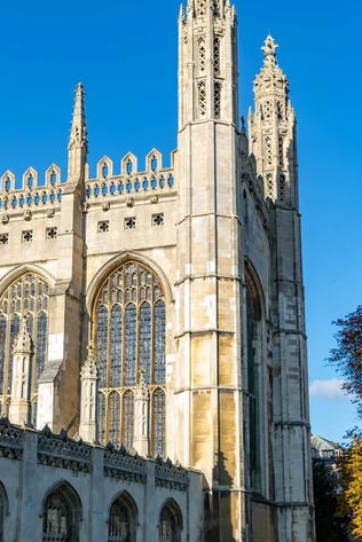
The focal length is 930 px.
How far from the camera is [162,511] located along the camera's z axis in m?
27.6

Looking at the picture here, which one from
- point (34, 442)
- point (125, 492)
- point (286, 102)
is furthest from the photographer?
point (286, 102)

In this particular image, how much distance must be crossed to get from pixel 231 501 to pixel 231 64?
16536mm

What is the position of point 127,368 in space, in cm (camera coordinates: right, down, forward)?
(-202, 369, 3541)

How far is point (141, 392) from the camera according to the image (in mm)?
27022

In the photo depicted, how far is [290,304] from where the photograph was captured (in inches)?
1711

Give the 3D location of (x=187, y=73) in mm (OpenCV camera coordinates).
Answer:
(245, -7678, 36172)

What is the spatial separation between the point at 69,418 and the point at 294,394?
12043 mm

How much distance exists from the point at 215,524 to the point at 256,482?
24.9ft

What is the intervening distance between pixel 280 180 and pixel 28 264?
1471 cm

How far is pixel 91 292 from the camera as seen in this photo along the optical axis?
36.5 meters

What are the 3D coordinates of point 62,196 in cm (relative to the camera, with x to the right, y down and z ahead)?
(-472, -296, 3706)

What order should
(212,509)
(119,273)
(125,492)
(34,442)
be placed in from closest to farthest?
(34,442) → (125,492) → (212,509) → (119,273)

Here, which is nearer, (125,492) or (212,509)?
(125,492)

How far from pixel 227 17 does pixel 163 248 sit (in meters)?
9.55

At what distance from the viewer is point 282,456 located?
40.7m

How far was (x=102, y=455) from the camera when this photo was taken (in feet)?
76.4

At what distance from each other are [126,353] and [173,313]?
246 centimetres

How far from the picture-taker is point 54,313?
35.0 metres

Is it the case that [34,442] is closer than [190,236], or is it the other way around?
[34,442]

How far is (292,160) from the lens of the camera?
4710cm

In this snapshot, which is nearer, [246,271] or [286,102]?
[246,271]

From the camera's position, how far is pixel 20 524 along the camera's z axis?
63.8ft
